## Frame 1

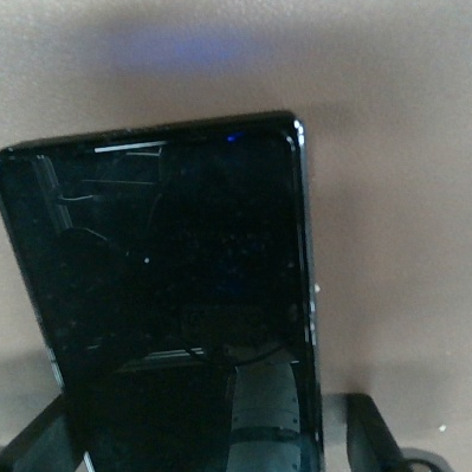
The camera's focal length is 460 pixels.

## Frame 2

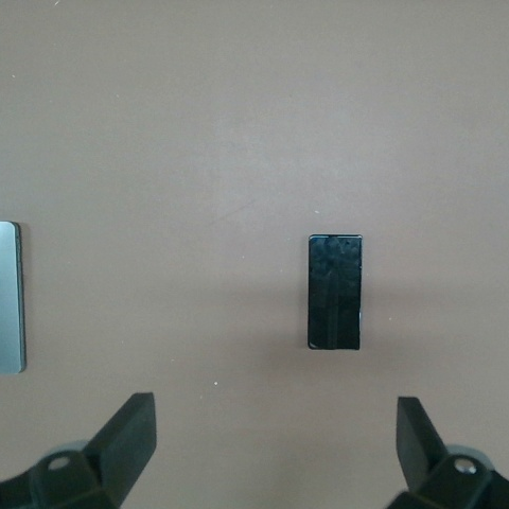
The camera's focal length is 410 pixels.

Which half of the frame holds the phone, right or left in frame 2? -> right
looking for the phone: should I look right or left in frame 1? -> left
